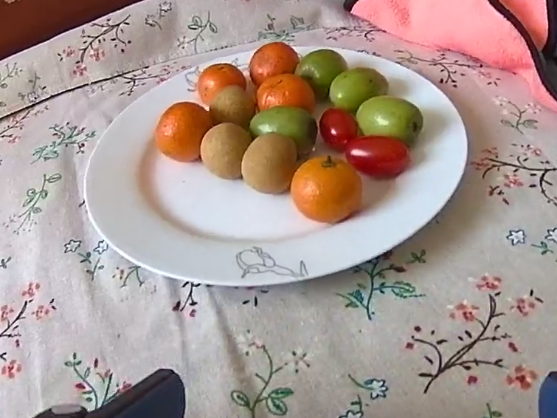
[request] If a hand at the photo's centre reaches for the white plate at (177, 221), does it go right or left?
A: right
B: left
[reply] B
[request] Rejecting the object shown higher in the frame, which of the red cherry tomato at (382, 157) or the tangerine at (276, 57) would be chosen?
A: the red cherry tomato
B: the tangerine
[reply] A
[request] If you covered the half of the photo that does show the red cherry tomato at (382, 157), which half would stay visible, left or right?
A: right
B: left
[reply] B
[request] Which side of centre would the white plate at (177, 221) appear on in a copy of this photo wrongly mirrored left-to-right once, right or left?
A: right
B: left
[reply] A
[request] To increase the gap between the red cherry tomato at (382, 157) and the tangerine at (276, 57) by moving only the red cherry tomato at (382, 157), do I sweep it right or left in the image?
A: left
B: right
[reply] B
